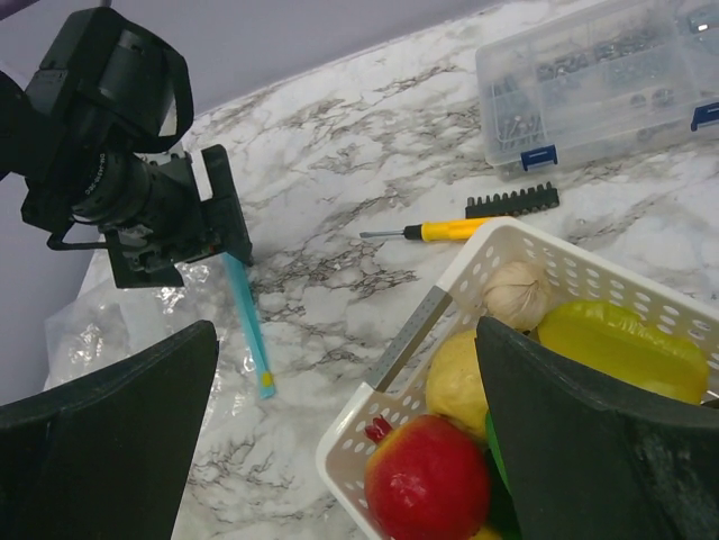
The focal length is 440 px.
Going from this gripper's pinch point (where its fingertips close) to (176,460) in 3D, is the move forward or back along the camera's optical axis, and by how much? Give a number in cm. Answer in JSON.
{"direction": "back", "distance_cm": 3.3}

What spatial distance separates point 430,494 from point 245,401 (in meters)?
0.251

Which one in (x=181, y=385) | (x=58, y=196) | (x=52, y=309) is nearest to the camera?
(x=181, y=385)

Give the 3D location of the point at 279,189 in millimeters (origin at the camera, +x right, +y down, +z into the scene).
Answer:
(-102, -101, 541)

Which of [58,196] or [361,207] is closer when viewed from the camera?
[58,196]

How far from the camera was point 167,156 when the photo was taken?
37.3 cm

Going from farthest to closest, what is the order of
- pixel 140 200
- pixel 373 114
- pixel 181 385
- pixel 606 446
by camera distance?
pixel 373 114 > pixel 140 200 > pixel 181 385 > pixel 606 446

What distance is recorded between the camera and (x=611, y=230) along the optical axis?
1.109 feet

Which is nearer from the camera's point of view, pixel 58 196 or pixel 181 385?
pixel 181 385

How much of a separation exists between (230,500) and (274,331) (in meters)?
0.160

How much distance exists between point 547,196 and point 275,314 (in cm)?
28.4

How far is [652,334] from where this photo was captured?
0.257 metres

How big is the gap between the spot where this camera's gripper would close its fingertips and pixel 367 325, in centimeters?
25.8

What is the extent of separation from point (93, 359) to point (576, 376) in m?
0.638

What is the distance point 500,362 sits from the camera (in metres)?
0.122

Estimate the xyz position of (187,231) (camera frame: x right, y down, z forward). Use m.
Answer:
(-0.145, -0.034, 0.363)

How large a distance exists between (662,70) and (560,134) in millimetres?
104

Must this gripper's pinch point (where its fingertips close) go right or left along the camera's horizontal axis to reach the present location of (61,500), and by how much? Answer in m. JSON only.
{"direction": "left", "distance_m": 0.044}

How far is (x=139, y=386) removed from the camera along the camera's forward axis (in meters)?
0.097

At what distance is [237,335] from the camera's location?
0.475m

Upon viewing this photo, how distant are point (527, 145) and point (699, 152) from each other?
0.126m

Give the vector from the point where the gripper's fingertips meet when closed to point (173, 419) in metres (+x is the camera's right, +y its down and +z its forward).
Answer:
(-0.043, 0.018, -0.036)

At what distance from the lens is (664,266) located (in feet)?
1.019

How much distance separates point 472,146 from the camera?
1.413 ft

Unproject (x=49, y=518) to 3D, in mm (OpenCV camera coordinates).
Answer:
(-50, 39, 70)

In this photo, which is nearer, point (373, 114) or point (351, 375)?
point (351, 375)

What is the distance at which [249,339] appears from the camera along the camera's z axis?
0.456m
